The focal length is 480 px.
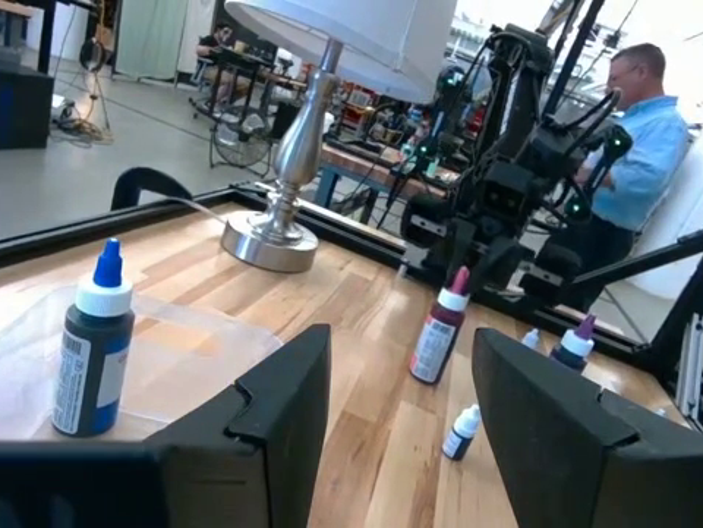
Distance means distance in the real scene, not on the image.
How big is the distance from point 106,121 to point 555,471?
5.135 metres

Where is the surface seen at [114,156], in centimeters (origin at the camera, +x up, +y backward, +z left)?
(83.6, -374.5, 183.6)

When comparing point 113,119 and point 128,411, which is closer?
point 128,411

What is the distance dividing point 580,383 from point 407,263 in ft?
2.302

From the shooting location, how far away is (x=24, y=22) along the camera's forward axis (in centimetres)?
372.2

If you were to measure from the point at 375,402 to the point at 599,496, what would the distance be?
375 mm

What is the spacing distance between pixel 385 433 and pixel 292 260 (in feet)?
0.926

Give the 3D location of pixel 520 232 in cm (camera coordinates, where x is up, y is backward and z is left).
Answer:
(3.3, -49.9, -18.0)

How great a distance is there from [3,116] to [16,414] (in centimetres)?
376.1

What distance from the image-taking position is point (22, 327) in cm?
36.4

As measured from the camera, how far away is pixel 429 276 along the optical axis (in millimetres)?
770

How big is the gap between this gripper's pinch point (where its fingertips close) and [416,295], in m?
0.604

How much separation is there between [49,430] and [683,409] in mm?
736

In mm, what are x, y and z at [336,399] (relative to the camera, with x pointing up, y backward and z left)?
(-117, -409, 13)

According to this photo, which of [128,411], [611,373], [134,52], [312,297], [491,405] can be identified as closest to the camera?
[491,405]

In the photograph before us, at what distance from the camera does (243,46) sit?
490.5 centimetres

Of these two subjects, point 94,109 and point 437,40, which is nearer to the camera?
point 437,40

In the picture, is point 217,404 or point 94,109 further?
point 94,109

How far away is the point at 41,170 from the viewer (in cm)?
308.2

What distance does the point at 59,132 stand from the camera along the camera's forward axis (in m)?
3.917

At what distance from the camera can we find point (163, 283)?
0.491 m

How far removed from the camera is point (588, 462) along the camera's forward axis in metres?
0.062

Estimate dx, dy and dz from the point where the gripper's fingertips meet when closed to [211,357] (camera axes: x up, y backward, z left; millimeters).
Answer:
(-59, -298, 133)

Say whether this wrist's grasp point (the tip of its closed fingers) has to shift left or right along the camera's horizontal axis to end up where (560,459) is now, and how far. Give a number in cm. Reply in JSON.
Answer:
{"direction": "right", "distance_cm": 1.7}

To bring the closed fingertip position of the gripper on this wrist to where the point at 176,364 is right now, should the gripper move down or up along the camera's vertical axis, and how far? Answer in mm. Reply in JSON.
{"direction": "down", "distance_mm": 60}

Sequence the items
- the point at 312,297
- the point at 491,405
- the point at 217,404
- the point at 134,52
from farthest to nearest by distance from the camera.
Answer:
the point at 134,52 → the point at 312,297 → the point at 491,405 → the point at 217,404

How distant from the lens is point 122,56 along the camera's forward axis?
5.094 meters
